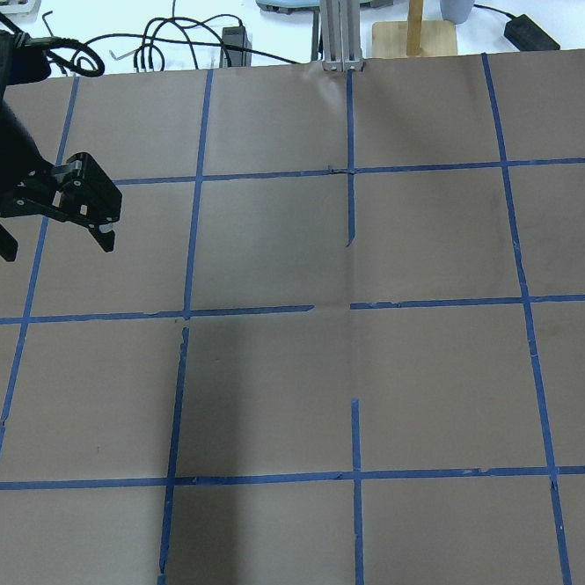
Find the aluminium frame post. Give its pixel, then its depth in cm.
(340, 20), 97.3 cm
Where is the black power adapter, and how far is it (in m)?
(526, 35), 1.156 m
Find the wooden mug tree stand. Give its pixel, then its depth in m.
(415, 36), 1.141 m
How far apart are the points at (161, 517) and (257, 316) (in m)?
0.30
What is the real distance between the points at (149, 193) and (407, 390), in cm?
52.2
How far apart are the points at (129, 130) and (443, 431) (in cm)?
71.9
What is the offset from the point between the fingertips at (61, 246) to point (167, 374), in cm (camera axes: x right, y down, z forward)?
1.5, 14.5, 29.6
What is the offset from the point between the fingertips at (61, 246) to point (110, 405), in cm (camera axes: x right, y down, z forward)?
-5.7, 18.5, 27.5
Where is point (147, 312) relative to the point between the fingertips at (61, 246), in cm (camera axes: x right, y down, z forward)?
-2.6, 5.9, 33.7
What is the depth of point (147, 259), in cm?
93.9
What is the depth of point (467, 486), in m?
0.77
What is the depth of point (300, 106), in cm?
104.2
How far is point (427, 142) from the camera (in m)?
0.99
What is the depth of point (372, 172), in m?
0.98
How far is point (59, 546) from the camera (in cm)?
76.9
